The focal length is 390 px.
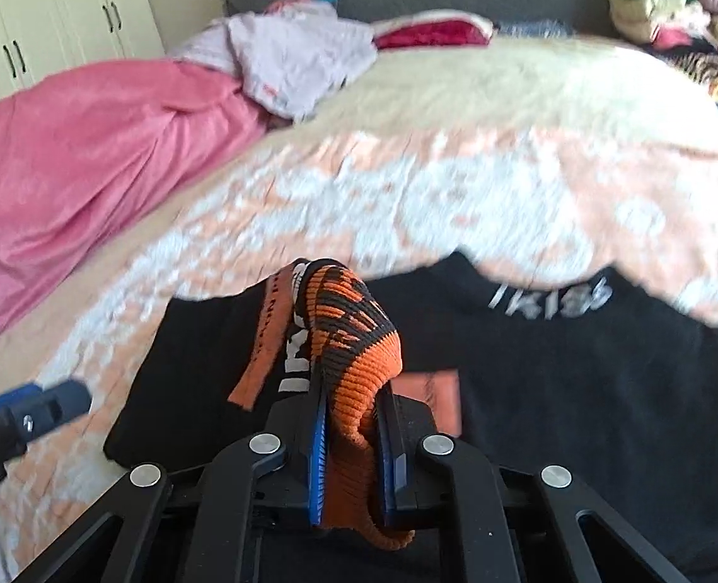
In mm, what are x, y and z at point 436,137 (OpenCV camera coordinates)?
(116, -227, 532)

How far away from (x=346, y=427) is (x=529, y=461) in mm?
144

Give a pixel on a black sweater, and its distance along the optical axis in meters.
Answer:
[593, 396], 0.200 meters

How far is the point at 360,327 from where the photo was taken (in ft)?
0.367

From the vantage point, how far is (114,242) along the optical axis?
1.709ft

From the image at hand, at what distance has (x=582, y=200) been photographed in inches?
14.27

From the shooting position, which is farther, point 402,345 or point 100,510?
point 402,345

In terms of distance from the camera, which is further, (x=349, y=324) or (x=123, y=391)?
(x=123, y=391)

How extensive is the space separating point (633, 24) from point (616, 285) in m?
1.618

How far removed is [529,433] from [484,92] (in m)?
0.718

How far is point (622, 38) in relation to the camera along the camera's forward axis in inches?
45.09

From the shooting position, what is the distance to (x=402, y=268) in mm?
333

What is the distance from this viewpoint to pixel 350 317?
0.377ft

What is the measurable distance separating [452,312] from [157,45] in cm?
295.7

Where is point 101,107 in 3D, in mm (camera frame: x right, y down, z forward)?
(-409, -288, 464)

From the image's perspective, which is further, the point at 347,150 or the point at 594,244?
the point at 347,150

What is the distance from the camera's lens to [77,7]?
4.500 feet

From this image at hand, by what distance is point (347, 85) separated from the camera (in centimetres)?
91.9
